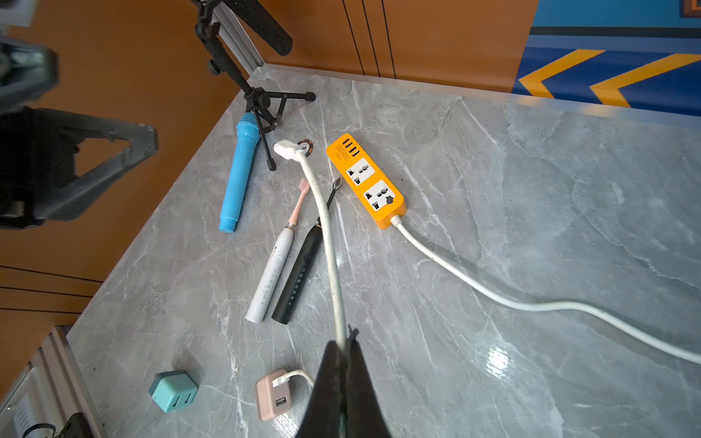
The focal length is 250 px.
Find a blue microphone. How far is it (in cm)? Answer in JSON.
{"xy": [246, 128], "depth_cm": 48.4}
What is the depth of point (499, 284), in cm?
28.2
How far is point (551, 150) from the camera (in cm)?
31.7
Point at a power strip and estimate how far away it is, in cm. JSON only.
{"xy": [378, 195], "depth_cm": 34.4}
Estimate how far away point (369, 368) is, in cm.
29.4
